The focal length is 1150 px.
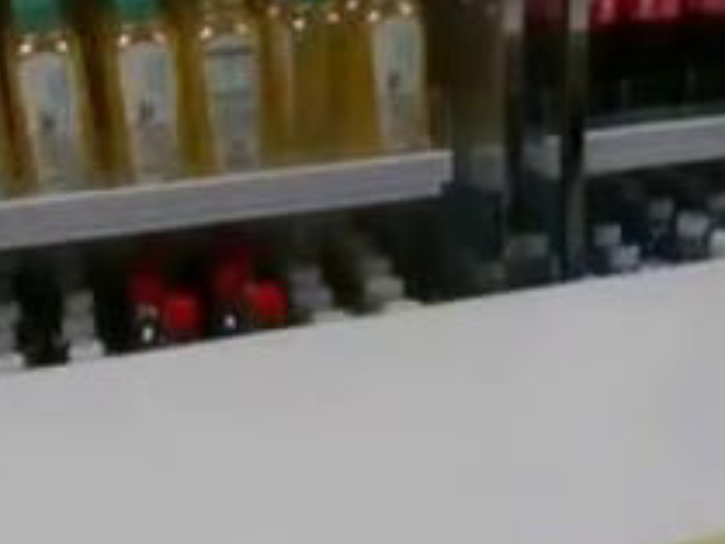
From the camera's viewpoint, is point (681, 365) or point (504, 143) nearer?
point (681, 365)

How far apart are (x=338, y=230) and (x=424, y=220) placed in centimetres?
13.2

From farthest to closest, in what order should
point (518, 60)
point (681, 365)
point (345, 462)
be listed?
point (518, 60), point (681, 365), point (345, 462)

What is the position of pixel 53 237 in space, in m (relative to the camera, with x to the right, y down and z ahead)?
(-0.252, -0.027, 0.950)

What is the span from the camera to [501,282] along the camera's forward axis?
0.985 m

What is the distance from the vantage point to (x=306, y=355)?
0.458 metres

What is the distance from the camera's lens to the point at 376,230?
3.989 feet

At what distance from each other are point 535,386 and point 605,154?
26.03 inches

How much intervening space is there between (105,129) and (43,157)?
0.191 feet

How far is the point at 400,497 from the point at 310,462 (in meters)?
0.038

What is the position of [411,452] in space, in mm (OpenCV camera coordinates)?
(17, 61, 385)

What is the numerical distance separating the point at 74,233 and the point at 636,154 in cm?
51.0

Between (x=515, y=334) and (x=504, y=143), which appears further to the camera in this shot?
(x=504, y=143)

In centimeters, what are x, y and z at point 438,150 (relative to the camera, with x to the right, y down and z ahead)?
(6.9, -10.7, 102.8)

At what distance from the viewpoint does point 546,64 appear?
942 mm

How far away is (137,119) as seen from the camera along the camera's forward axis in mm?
954

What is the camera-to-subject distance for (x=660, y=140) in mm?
1069

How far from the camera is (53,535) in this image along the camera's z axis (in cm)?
34.6

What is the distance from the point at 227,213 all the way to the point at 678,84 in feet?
1.494

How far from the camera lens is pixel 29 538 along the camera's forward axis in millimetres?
345

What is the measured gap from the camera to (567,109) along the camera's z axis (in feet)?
3.124

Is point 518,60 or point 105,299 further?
point 105,299

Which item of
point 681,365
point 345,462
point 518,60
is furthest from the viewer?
point 518,60
